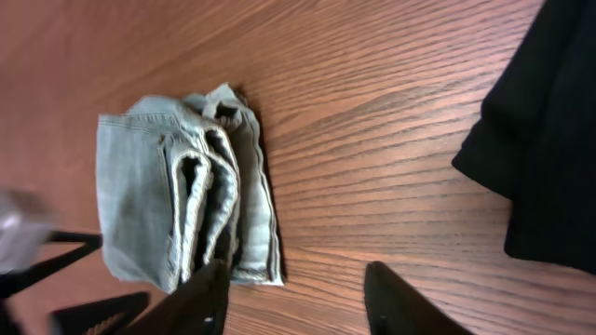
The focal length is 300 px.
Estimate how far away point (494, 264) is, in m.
0.190
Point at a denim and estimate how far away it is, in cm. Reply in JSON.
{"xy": [184, 217], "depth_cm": 26.3}
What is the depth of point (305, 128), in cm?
25.6
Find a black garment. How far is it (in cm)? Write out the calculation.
Location: (526, 154)
Edge pixels: (524, 40), (524, 258)
Size in pixels = 258 - 40 = 218 px
Physical size: about 12.0 cm
Depth = focal length * physical size / size in pixels = 300 * 12.0 / 218 = 16.5 cm
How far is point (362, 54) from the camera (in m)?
0.220
